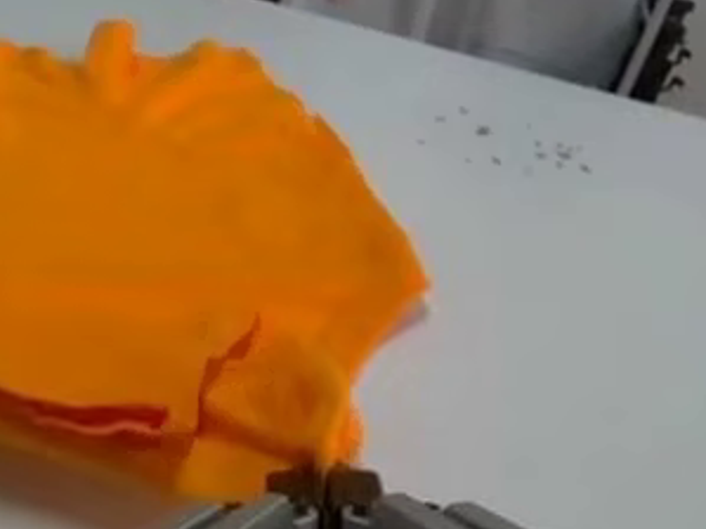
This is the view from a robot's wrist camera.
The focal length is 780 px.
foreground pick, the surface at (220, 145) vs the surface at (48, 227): The surface at (48, 227).
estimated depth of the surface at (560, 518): 26.4 cm.
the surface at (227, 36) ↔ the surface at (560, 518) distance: 42.2 cm.
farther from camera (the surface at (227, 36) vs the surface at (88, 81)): The surface at (227, 36).
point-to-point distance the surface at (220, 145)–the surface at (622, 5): 164.9 cm.
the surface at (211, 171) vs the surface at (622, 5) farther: The surface at (622, 5).
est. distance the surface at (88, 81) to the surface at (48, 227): 14.2 cm.
